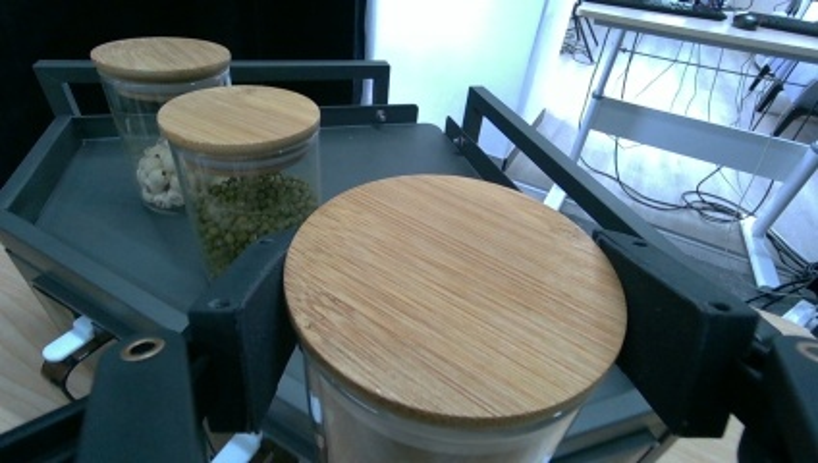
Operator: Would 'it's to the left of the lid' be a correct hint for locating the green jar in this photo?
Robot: yes
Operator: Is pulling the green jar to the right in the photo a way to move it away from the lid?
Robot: no
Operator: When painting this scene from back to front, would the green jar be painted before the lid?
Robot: yes
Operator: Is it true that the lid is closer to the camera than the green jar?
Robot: yes
